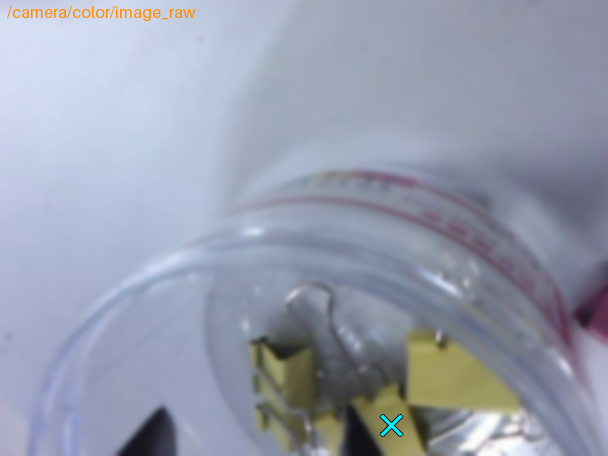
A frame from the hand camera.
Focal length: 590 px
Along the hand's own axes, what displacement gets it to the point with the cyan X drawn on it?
1.1 inches to the right; 1.9 inches down; 1.4 inches forward

